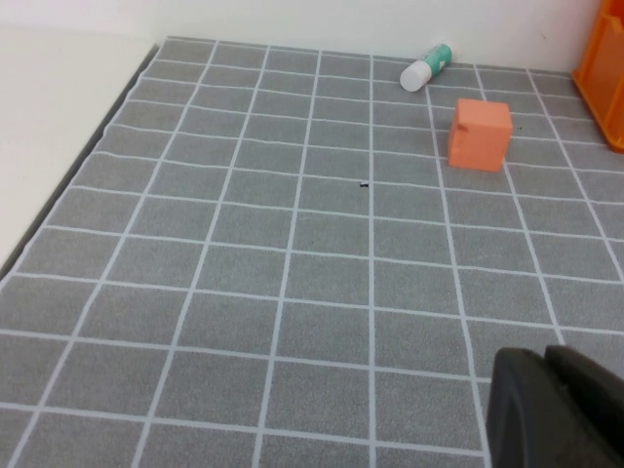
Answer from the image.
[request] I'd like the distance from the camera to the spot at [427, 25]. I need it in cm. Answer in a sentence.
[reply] Seen from the camera, the spot at [427, 25] lies at a depth of 54.4 centimetres.
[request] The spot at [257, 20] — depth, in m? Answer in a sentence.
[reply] The distance from the camera to the spot at [257, 20] is 0.556 metres.
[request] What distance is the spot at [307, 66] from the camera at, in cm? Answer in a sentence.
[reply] The z-distance from the camera to the spot at [307, 66] is 53.6 centimetres.
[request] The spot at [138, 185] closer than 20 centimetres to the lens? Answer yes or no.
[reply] No.
